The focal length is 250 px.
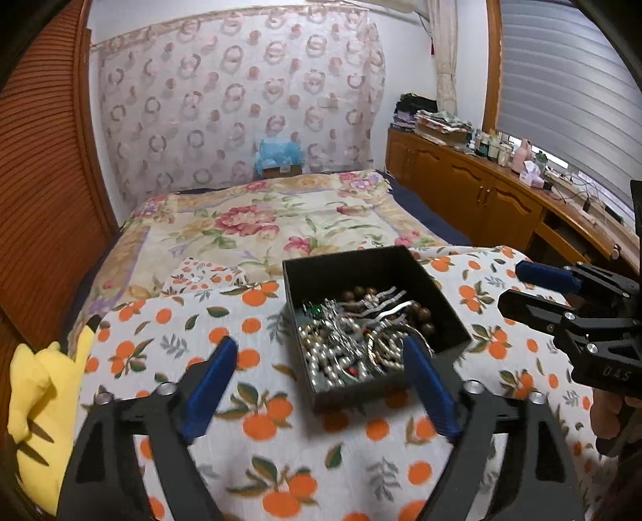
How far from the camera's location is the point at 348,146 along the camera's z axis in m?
1.871

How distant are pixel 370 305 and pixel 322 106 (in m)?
1.944

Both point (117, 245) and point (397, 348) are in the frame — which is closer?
point (397, 348)

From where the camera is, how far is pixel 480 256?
0.330 metres

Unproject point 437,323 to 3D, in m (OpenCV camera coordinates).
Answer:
(0.105, 0.045, 0.200)

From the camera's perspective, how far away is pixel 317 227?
92.4cm

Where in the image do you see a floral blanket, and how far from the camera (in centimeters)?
[281,217], 99.1 centimeters

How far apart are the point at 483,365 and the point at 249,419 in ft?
0.740

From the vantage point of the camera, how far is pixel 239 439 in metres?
0.153

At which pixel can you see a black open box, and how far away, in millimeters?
(353, 269), 245 millimeters

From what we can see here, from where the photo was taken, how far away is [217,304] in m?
0.253

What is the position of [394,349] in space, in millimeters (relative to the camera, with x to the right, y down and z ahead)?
(65, 67, 202)

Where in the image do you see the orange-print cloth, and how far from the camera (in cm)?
(257,441), 15.3 cm

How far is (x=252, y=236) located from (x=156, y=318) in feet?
2.190

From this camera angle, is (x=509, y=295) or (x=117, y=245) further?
(x=117, y=245)

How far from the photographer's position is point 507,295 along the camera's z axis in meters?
0.117

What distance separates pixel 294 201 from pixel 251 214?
215mm

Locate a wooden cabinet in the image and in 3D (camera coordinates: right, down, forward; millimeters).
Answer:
(482, 192), at (957, -473, 1180)

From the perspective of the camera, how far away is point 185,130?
1.424 metres

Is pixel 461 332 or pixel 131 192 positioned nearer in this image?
pixel 461 332

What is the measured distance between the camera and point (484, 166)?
110.8 cm

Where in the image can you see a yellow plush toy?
(44, 405)
